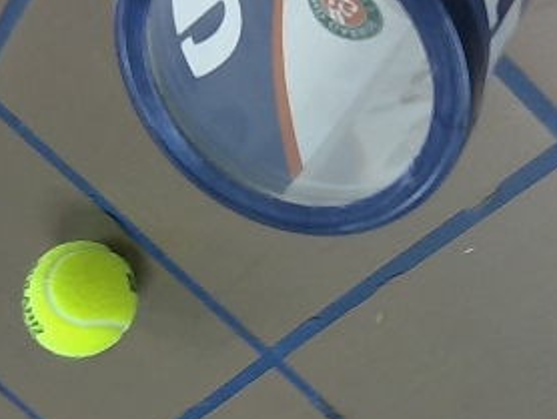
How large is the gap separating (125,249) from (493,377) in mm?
226

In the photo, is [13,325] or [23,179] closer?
[23,179]

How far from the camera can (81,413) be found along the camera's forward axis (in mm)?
682

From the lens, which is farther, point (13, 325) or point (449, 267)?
point (13, 325)

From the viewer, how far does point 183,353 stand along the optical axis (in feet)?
1.95

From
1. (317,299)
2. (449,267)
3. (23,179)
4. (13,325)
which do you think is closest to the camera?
(449,267)

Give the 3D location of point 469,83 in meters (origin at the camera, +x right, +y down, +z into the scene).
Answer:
(0.037, -0.024, 0.180)

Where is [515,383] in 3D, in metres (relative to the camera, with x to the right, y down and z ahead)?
(0.126, 0.093, 0.493)

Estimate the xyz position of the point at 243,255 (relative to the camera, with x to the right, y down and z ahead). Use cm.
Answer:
(-2.0, 2.6, 52.4)

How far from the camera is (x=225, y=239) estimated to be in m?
0.52

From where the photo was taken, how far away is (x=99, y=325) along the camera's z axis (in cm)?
52.9

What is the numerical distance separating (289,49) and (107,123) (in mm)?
323

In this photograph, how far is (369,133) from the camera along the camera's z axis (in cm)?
20.0

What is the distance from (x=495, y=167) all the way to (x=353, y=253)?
0.320 ft

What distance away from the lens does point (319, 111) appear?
0.21 metres

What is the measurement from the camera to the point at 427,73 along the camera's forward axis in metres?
0.18

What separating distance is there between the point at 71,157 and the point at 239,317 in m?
0.13

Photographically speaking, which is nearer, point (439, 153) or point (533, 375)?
point (439, 153)

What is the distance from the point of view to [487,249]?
453mm

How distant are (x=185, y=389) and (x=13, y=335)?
0.14 meters

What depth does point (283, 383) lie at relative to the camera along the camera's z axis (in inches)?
22.46

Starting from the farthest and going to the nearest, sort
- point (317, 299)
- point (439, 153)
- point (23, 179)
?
point (23, 179) → point (317, 299) → point (439, 153)

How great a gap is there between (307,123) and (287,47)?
0.057ft
